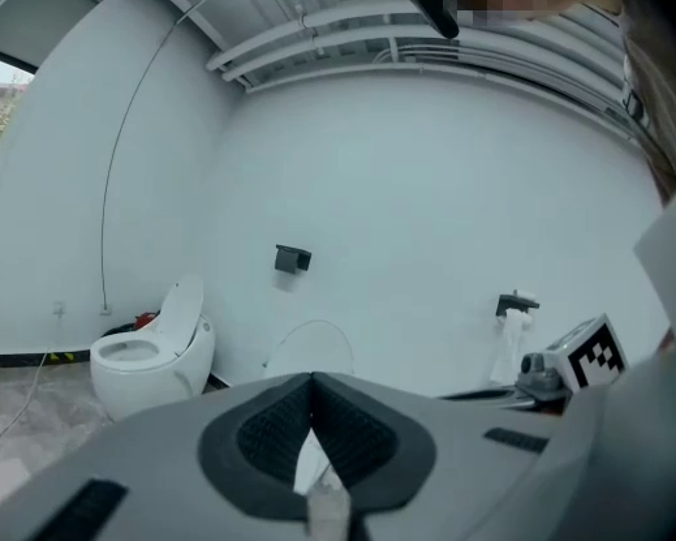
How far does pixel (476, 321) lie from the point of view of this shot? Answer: 0.803 m
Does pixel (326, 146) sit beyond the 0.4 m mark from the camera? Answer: yes
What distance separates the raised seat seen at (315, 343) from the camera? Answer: 0.701 m
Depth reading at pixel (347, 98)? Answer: 1.101 m
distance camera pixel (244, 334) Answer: 1.100 m
